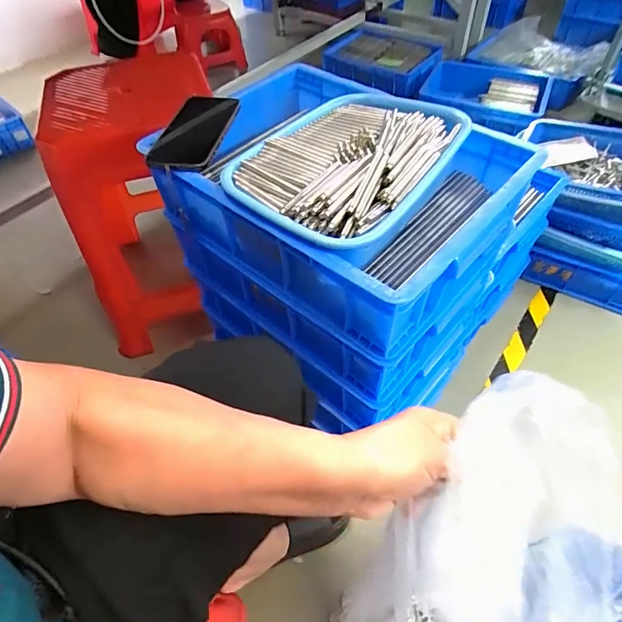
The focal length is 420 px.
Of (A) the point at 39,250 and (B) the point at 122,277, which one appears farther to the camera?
(A) the point at 39,250

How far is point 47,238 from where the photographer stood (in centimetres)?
109.0

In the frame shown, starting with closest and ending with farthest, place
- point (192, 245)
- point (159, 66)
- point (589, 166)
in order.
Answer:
point (192, 245) → point (159, 66) → point (589, 166)

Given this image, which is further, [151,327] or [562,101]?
[562,101]

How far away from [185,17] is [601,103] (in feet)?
4.781

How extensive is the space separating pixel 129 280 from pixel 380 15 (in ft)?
6.460

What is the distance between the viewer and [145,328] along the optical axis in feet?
2.960

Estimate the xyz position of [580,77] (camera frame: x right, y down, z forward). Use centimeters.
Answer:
(95.4, -82.3, 148.4)

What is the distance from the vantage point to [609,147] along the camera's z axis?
3.039 ft

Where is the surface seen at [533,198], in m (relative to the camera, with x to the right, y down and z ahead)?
(0.411, -0.208, 0.778)

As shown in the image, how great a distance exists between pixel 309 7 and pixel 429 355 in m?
2.119

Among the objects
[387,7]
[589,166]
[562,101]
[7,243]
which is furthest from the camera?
[387,7]

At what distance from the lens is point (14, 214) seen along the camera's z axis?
3.502 ft

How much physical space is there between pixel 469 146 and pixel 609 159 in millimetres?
615

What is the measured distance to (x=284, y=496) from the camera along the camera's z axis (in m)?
0.283

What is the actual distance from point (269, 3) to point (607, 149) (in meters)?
2.195

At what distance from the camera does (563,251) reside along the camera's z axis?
3.025 ft

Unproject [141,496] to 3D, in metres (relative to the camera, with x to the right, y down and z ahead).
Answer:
(-0.116, 0.127, 0.288)

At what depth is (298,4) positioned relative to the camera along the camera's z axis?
2.042 meters

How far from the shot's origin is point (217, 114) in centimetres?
78.1

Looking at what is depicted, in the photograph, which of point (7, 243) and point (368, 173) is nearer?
point (368, 173)

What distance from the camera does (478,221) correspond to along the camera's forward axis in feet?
1.412

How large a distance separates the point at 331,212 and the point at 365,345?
145 millimetres
